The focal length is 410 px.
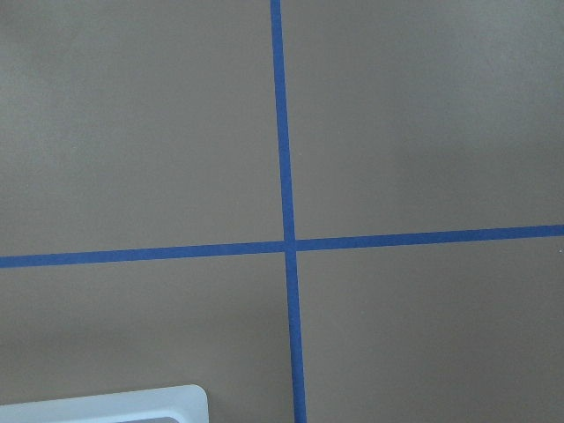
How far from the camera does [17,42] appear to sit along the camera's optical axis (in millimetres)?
391

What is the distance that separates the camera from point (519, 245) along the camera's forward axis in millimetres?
363

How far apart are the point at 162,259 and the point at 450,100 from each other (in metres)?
0.302

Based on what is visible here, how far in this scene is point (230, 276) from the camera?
359 millimetres

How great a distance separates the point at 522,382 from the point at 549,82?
276 millimetres

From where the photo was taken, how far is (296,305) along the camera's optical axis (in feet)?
1.164

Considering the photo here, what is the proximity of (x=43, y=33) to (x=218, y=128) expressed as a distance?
0.642 ft

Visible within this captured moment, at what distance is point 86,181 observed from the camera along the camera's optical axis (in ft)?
1.217

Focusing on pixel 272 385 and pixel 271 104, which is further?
pixel 271 104

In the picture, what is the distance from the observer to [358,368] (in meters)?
0.347

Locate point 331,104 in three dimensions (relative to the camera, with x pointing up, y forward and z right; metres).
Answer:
(0.102, 0.383, 0.046)

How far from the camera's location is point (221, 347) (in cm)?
34.9

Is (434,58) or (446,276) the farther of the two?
(434,58)

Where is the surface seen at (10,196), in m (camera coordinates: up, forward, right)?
(0.015, 0.368, -0.246)

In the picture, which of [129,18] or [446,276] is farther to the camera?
[129,18]

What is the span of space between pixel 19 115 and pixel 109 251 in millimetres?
156

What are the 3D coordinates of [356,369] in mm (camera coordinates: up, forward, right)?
(-132, 347, 63)

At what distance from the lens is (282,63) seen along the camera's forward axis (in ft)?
1.276

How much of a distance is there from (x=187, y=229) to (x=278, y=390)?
159 millimetres

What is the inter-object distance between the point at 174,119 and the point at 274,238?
0.145 meters

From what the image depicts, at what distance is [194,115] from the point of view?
0.381m
